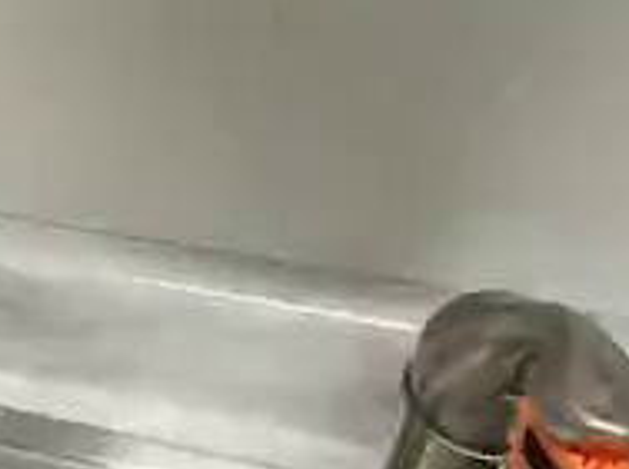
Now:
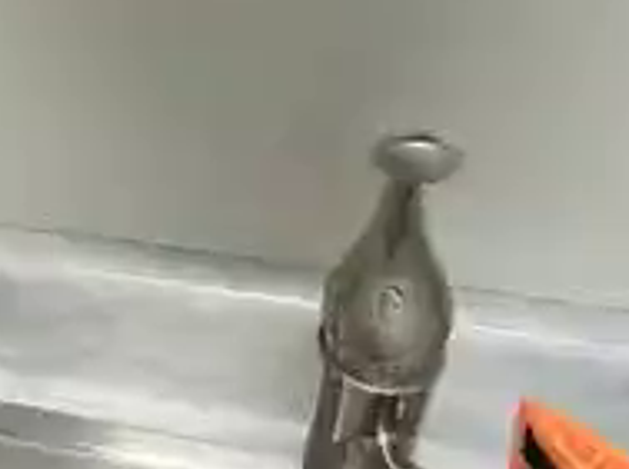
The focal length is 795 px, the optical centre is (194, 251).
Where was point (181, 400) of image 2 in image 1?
[222, 415]
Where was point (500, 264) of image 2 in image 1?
[590, 281]
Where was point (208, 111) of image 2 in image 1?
[268, 103]
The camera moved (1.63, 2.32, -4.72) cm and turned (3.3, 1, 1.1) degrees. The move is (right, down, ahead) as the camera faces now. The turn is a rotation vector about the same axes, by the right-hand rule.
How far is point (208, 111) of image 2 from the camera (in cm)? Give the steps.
Same point in image 1: (268, 103)
Lens distortion: small
Without the rotation = (268, 103) rotated by (-3.3, -1, -1.1) degrees = (251, 149)
Parallax in x = 251 - 208 = 43 px
Pixels from centre = 251 - 194 = 57 px
Depth = (focal length * move right - pixels from centre * move ahead) / parallax = (795 * 1.63 - 57 * (-4.72)) / 43 = (1295.85 - (-269.04)) / 43 = 1564.89 / 43 = 36.4 cm
